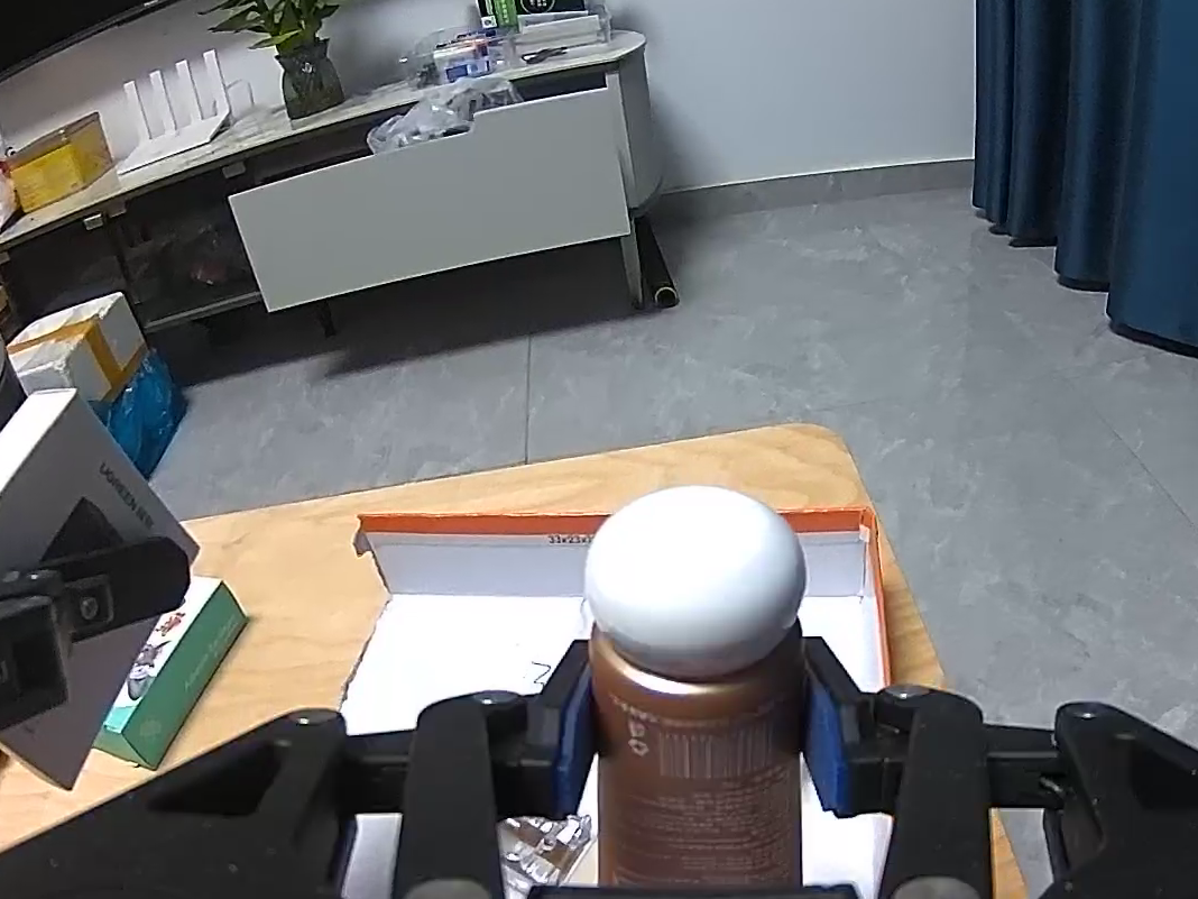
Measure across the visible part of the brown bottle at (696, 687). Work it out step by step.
Real size ≈ 3.0 cm
Opposite edges: (592, 687), (803, 687)
Size in the image = 803 - 592 = 211 px
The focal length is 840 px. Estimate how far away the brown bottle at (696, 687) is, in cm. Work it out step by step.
Distance = focal length * real size / size in the image = 840 * 3.0 / 211 = 11.9 cm
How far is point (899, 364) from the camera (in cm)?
123.2
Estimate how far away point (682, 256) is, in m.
1.598
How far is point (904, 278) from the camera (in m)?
1.446
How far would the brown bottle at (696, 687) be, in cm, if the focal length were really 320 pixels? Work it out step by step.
Distance = focal length * real size / size in the image = 320 * 3.0 / 211 = 4.5 cm
